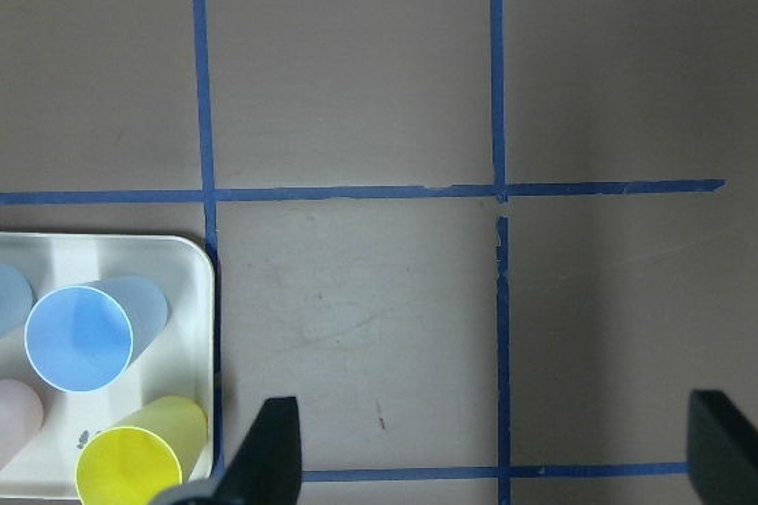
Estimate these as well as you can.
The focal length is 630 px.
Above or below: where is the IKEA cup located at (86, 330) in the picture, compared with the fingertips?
The IKEA cup located at (86, 330) appears above the fingertips in the picture.
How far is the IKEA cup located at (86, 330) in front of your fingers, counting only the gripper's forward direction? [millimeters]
317 millimeters more.
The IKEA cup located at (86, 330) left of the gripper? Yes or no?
yes
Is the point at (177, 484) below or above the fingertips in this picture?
The point at (177, 484) appears below the fingertips in the picture.
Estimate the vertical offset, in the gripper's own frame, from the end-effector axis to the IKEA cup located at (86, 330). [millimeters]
Shift 96 millimeters down.
